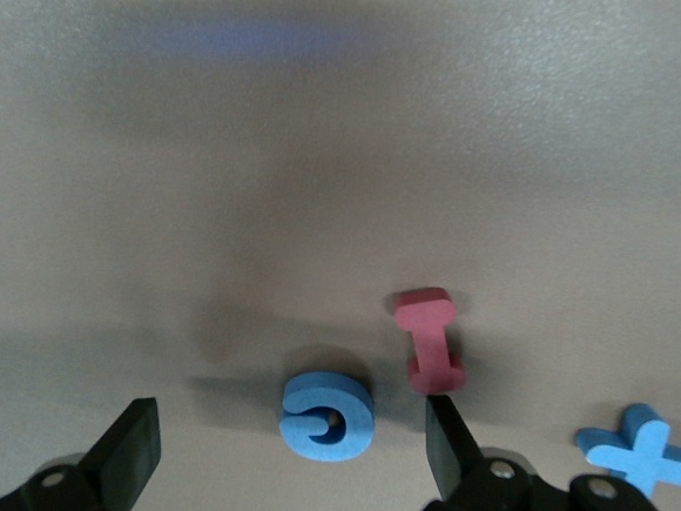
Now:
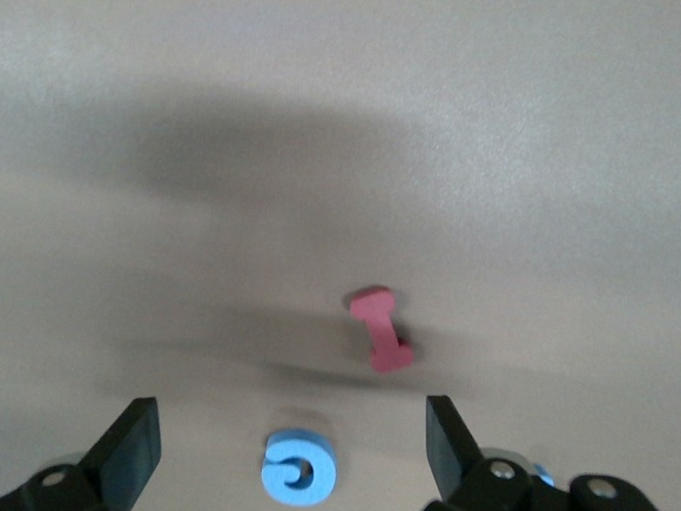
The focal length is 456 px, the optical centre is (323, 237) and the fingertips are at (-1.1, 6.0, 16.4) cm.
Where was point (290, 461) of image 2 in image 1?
[314, 411]
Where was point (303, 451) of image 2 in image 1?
[330, 400]
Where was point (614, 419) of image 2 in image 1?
out of view
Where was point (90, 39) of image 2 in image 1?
out of view
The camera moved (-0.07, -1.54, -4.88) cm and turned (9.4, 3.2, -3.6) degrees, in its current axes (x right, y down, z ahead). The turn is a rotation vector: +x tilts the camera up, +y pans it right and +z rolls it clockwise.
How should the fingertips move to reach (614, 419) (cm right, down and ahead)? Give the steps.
Match in image 1: out of view, so can't triangulate
Depth ≈ 17.7 cm
Right of the camera ≈ 11.5 cm
Down from the camera ≈ 7.2 cm
Offset = (right, down, depth) - fingertips = (11.5, 7.2, 17.7) - (-1.1, 6.0, 16.4) = (12.6, 1.2, 1.3) cm
Between the fingers? no
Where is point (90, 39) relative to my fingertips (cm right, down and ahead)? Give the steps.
Match in image 1: out of view, so can't triangulate
Depth ≈ 16.0 cm
Right of the camera ≈ -8.3 cm
Down from the camera ≈ -7.1 cm
Offset = (right, down, depth) - fingertips = (-8.3, -7.1, 16.0) - (-1.1, 6.0, 16.4) = (-7.2, -13.1, -0.4) cm
Between the fingers? no
